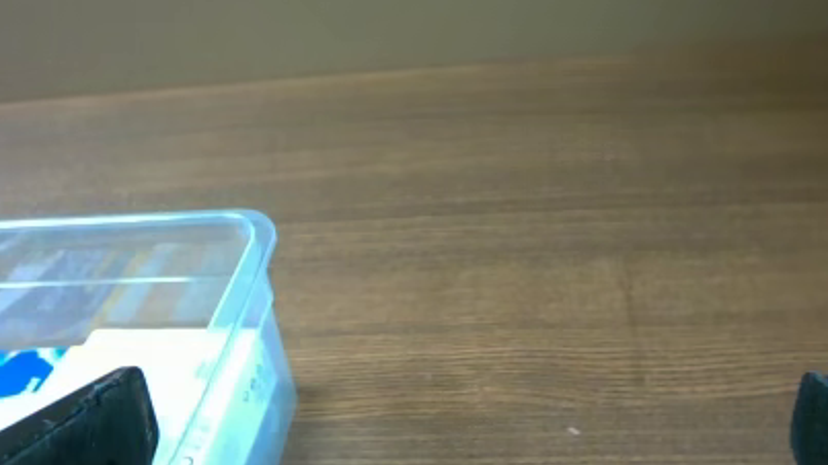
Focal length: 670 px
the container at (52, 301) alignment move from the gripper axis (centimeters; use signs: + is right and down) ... (-21, 12)
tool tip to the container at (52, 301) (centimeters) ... 30
